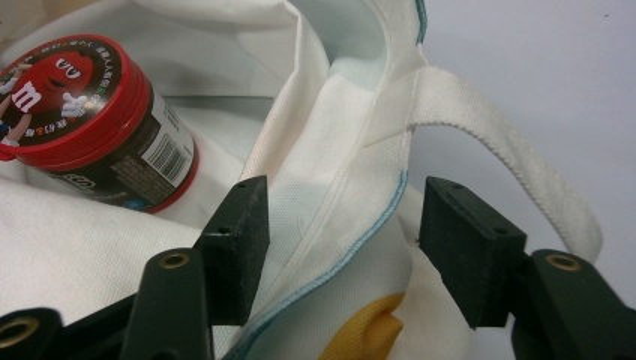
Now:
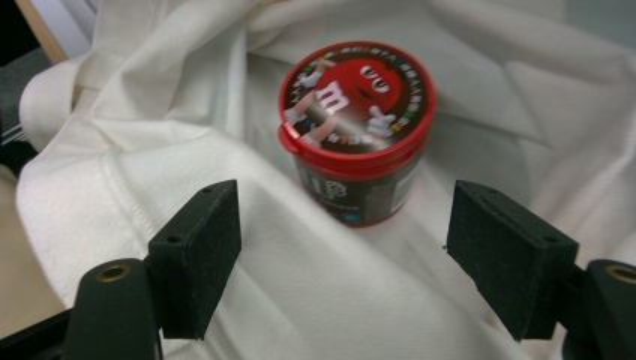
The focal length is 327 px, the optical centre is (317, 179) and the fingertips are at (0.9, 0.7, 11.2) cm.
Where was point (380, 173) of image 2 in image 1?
[99, 151]
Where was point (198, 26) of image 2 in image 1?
out of view
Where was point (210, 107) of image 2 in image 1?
out of view
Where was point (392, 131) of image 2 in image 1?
[84, 109]
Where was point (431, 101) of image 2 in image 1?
[124, 73]
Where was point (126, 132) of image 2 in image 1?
out of view
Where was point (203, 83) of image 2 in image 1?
out of view
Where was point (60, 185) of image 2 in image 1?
out of view
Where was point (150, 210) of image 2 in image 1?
out of view
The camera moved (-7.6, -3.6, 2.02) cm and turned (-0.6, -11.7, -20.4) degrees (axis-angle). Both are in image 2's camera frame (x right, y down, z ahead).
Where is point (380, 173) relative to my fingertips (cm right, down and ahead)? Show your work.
Same point in image 1: (99, 151)
Lens distortion: small
Corrected for the turn = (99, 151) rotated by (0.6, 11.7, 20.4) degrees = (204, 94)
Parallax in x = 204 − 380 = -176 px
Pixels from centre = 204 − 317 = -113 px
Depth = (focal length × move right − pixels from centre × move ahead) / parallax = (327 × (-7.6) − (-113) × 2.02) / (-176) = (-2485.2 − (-228.26)) / (-176) = -2256.94 / (-176) = 12.8 cm
Right of the camera = (x − centre x) × depth / focal length = (380 − 317) × 12.8 / 327 = 2.5 cm
Down from the camera = (y − centre y) × depth / focal length = (173 − 179) × 12.8 / 327 = -0.2 cm
Offset = (right, down, depth) − fingertips = (2.5, -0.2, 12.8) − (0.9, 0.7, 11.2) = (1.6, -0.9, 1.6) cm
If I closed now, would that point be between the fingertips? no
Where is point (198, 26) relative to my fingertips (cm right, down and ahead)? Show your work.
Same point in image 1: out of view, so can't triangulate
Depth ≈ 17.4 cm
Right of the camera = (x − centre x) × depth / focal length = (198 − 317) × 17.4 / 327 = -6.3 cm
Down from the camera = (y − centre y) × depth / focal length = (26 − 179) × 17.4 / 327 = -8.1 cm
Offset = (right, down, depth) − fingertips = (-6.3, -8.1, 17.4) − (0.9, 0.7, 11.2) = (-7.2, -8.8, 6.2) cm
If I closed now, would that point be between the fingertips? no
